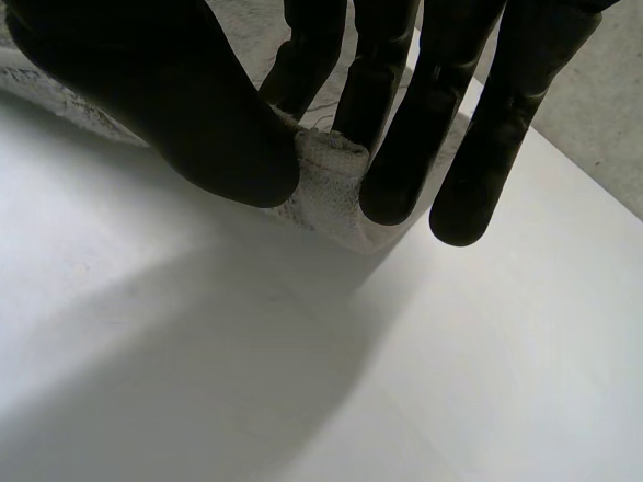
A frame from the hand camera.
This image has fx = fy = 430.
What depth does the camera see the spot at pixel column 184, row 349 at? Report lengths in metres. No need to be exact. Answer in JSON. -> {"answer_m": 0.15}
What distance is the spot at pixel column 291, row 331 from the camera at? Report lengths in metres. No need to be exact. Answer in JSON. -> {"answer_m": 0.18}
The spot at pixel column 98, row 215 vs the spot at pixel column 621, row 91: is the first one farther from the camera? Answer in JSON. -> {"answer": false}
